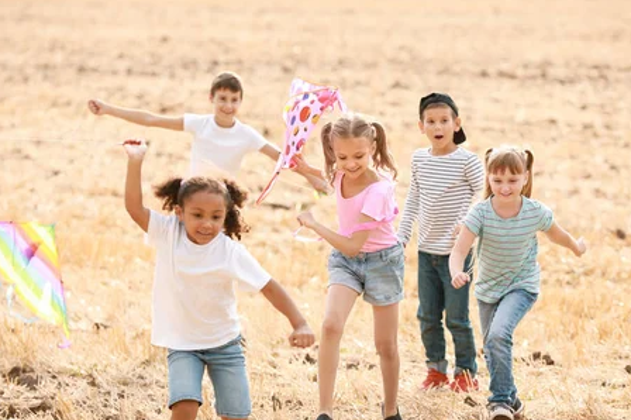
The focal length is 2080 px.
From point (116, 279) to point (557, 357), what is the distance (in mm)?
5030

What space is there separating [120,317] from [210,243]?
5748mm

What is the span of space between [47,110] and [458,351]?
2437 cm

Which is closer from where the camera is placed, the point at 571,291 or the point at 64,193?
the point at 571,291

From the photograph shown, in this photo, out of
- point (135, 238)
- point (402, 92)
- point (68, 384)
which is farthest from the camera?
point (402, 92)

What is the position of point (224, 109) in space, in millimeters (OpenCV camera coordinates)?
(-606, -671, 13902)

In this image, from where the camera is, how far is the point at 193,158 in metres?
14.1

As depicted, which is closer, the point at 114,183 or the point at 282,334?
the point at 282,334

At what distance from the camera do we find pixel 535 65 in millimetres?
50898

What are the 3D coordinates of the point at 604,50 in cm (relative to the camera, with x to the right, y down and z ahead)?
(777, -429, 5597)

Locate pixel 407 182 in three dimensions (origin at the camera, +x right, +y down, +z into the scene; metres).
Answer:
(1.21, -0.36, 27.27)

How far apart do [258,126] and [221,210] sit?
23.6 metres

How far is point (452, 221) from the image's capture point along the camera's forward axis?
12875 millimetres

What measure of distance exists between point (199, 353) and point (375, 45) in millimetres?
49899

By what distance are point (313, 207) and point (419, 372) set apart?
10578 mm

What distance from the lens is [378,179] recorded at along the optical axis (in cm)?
1123

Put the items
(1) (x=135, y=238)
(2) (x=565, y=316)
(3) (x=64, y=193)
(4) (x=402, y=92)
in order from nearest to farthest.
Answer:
(2) (x=565, y=316) → (1) (x=135, y=238) → (3) (x=64, y=193) → (4) (x=402, y=92)

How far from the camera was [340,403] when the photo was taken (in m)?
12.3

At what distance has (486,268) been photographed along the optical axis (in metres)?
11.7

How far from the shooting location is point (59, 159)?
28.6 metres

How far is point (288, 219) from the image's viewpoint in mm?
22953

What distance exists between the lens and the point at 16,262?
42.8 feet

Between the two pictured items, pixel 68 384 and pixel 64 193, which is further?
pixel 64 193
